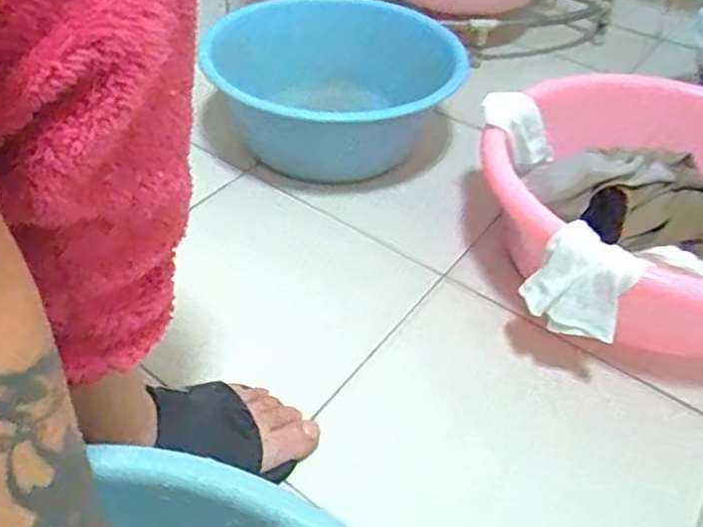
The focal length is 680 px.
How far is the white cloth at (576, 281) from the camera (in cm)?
59.3
